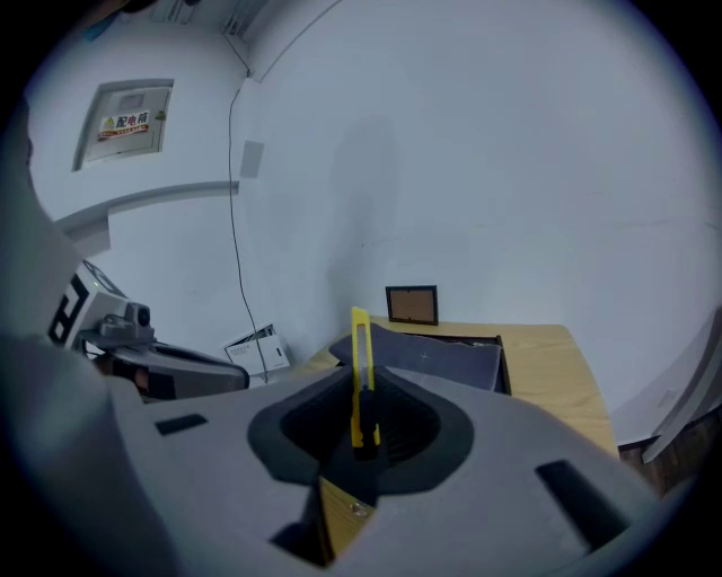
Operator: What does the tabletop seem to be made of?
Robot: Light-coloured wood
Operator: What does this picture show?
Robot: It shows a fisheye view from a gripper holding a yellow utility knife near a wooden table in a white-walled room.
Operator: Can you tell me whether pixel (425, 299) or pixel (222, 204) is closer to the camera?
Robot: pixel (425, 299)
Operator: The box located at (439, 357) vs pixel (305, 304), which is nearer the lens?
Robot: the box located at (439, 357)
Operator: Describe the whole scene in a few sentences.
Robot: A gripper holds a yellow utility knife in front of a light wooden table set against a plain white wall. On the table are a small dark picture frame and a dark, flat piece of material. To the left, a black cable hangs down the wall near a panel with a Chinese label, and another robotic device with a black-and-white marker is partly visible.
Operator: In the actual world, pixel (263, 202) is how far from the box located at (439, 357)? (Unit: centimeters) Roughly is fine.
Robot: approximately 101 centimeters
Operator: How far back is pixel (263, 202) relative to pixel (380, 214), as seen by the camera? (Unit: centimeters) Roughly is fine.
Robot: approximately 33 centimeters
